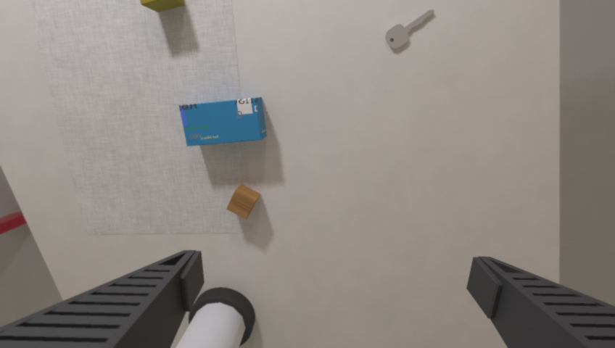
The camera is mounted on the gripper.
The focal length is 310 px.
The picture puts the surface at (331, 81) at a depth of 34.6 cm.
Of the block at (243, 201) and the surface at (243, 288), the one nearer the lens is the block at (243, 201).
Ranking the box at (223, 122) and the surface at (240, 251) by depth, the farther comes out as the surface at (240, 251).
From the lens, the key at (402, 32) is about 32.5 cm away.
